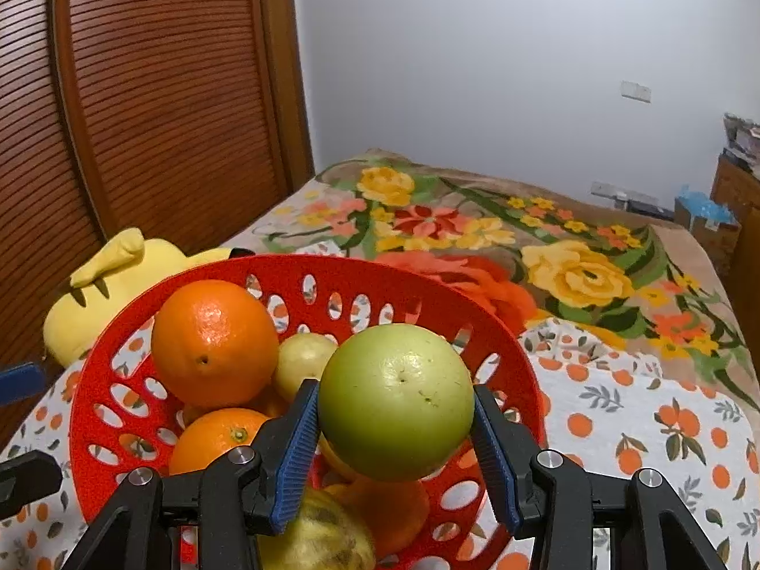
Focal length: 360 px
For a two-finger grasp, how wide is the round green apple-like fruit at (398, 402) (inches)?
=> ~1.8 in
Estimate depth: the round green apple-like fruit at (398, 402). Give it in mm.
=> ~87 mm
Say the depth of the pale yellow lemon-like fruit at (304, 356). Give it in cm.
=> ~20.4 cm
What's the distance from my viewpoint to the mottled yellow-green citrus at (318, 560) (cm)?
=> ~8.3 cm
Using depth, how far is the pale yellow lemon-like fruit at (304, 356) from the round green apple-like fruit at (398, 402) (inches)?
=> ~5.1 in
